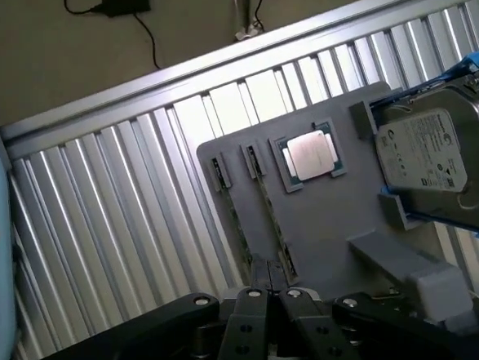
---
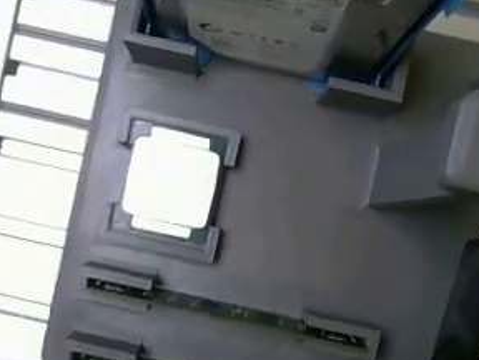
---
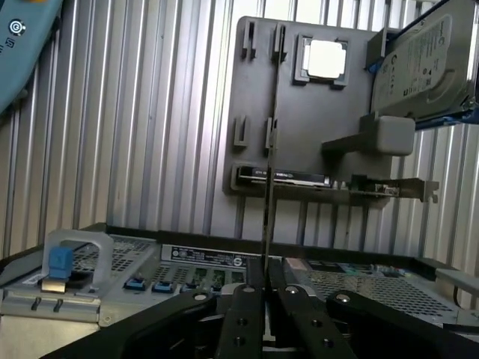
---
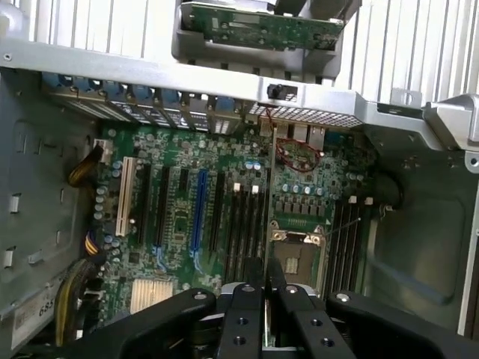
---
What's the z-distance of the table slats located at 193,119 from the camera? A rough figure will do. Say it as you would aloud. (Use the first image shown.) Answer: thirty-three centimetres
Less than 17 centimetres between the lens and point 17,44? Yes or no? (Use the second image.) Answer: no
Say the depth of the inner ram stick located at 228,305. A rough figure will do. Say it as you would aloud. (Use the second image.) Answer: thirty-two centimetres
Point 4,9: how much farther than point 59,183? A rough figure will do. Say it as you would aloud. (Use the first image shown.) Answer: eighty-four centimetres
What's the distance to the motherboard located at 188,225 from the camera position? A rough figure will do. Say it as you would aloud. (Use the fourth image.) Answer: thirty-four centimetres
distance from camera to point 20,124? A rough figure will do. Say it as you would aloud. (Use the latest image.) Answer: twenty centimetres
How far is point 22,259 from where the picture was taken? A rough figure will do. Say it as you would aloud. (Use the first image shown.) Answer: thirty-four centimetres
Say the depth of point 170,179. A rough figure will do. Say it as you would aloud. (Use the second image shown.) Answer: thirty-one centimetres
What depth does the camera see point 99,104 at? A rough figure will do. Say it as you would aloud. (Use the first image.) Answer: thirty-three centimetres
